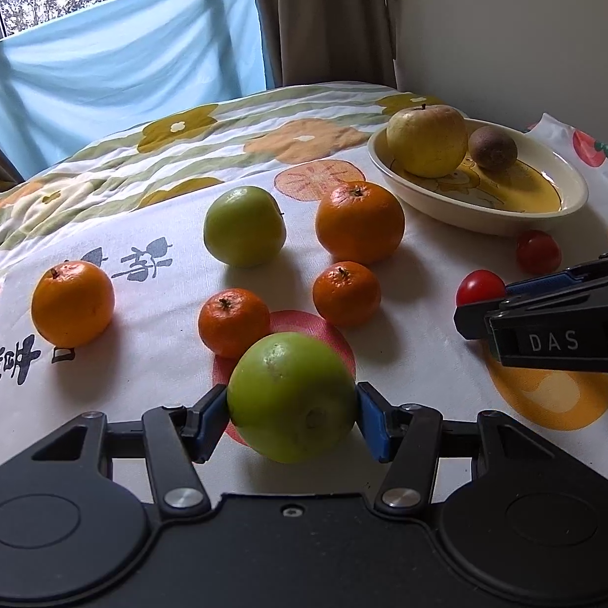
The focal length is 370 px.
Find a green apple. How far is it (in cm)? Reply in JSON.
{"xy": [292, 397], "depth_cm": 12.0}
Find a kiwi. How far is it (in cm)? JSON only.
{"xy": [492, 149], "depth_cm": 27.3}
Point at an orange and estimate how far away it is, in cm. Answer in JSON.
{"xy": [72, 305], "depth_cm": 19.4}
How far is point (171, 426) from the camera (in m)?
0.092
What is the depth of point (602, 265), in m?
0.137
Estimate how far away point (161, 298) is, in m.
0.240
